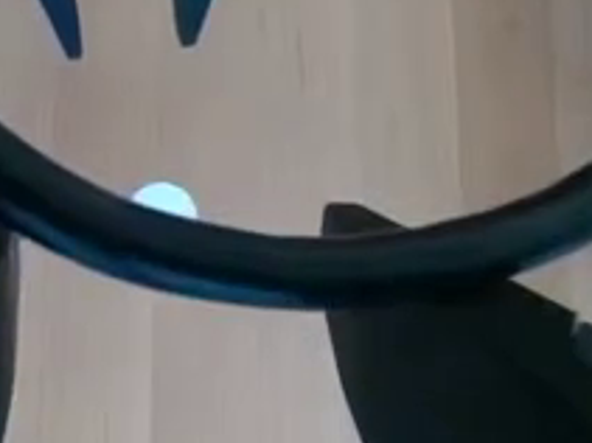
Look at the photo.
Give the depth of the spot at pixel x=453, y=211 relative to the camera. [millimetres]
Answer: 446
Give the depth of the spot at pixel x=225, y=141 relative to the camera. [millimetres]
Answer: 417
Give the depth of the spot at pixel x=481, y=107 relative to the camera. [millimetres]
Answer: 456
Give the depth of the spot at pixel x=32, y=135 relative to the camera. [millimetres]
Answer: 390
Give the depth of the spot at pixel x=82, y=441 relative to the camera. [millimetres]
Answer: 387
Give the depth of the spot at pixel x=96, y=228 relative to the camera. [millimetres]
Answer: 75
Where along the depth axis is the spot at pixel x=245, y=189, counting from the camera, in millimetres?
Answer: 418
